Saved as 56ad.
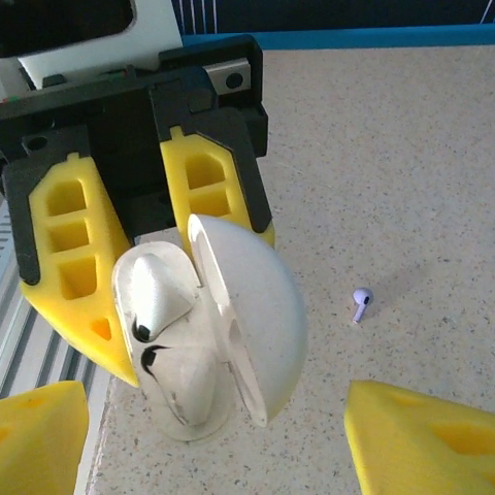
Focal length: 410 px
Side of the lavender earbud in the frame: right.
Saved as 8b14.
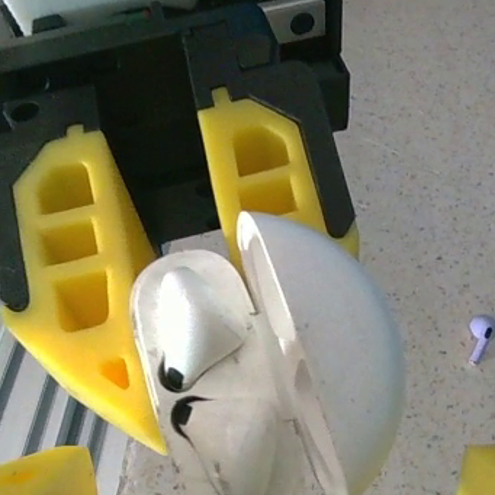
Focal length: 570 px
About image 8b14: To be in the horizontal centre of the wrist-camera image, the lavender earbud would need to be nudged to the left.
